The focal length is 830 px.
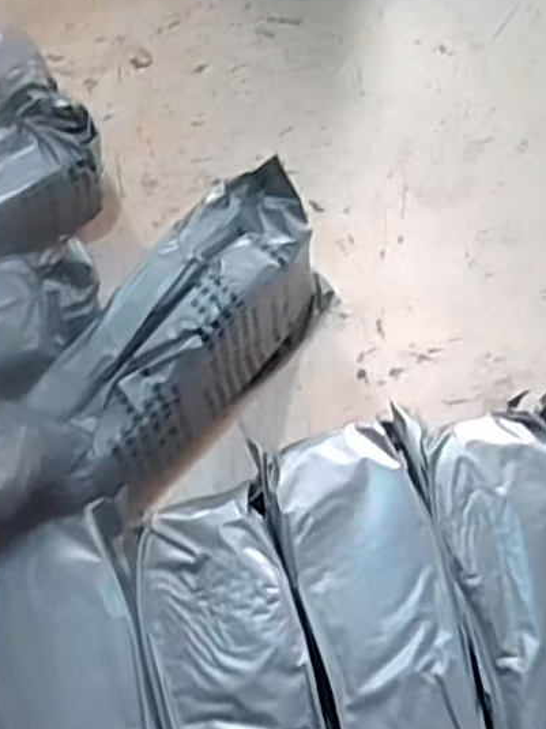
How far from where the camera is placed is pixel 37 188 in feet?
1.999

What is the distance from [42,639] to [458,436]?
289 mm

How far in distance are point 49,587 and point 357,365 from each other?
0.288m

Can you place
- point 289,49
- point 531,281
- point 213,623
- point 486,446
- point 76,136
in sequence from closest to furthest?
point 213,623
point 486,446
point 76,136
point 531,281
point 289,49

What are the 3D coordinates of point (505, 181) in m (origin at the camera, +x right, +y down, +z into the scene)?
(0.204, -0.161, 0.733)

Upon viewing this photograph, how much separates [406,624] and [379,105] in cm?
46.3

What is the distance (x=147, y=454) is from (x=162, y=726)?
16.3cm

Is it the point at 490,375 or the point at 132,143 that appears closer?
the point at 490,375

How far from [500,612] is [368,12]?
1.860ft

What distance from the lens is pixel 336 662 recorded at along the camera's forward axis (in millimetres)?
500

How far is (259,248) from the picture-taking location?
0.589 meters

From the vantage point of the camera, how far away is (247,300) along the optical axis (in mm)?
578

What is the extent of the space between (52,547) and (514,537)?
0.285 metres

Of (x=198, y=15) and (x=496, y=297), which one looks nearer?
(x=496, y=297)

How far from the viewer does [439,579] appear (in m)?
0.516

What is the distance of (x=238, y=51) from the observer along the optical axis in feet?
2.563

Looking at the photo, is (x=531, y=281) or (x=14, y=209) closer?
(x=14, y=209)

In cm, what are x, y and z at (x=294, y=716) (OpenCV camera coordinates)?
(1.1, 19.4, 48.9)

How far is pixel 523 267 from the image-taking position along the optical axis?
705 millimetres

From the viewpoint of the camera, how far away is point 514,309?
68.9cm

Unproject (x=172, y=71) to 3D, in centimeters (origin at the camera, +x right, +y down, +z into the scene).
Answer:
(-9.6, -28.1, 77.3)

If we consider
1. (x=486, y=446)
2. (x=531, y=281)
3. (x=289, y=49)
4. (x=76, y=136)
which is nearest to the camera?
(x=486, y=446)

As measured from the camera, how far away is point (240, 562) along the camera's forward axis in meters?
0.520
